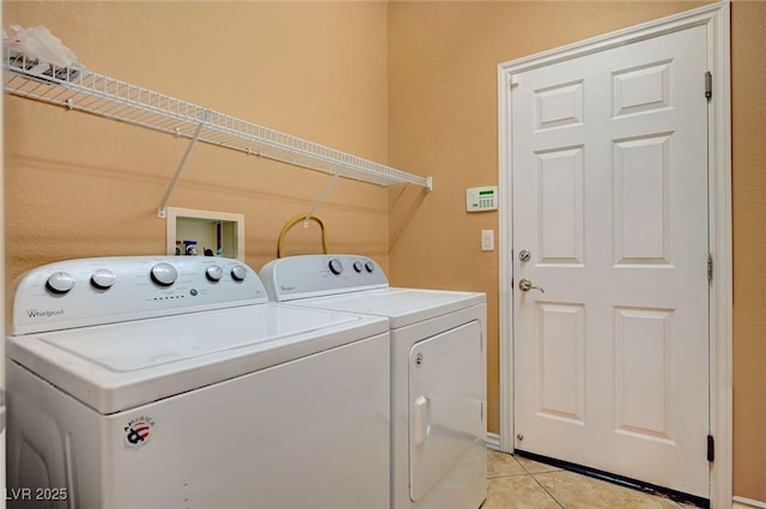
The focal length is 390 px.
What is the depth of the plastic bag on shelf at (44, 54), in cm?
88.4
